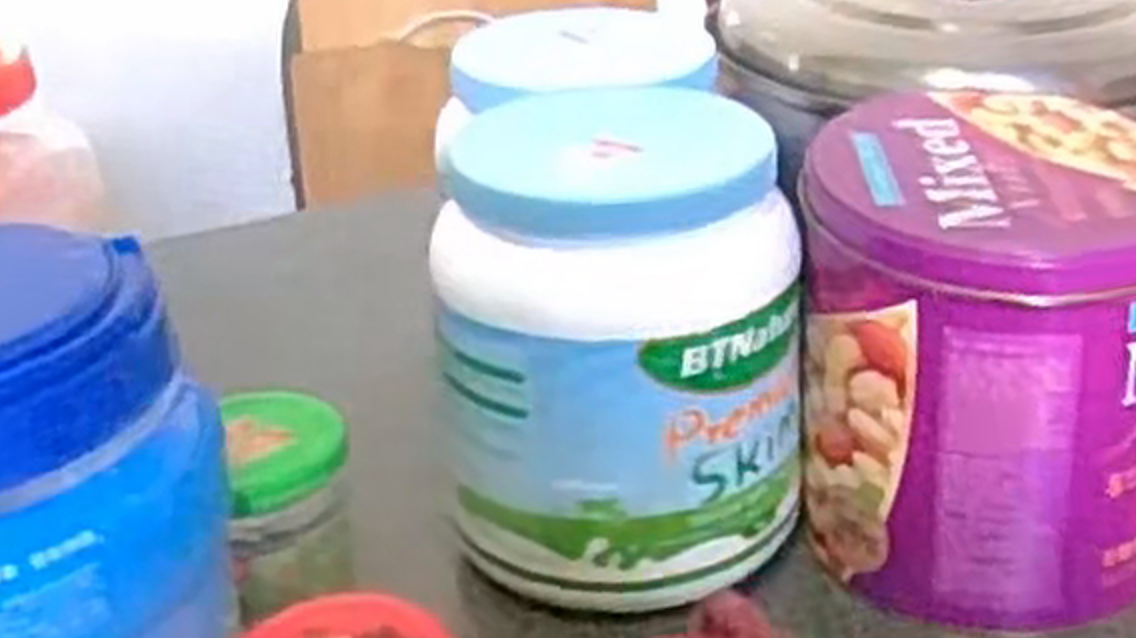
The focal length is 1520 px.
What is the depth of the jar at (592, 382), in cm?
59.4
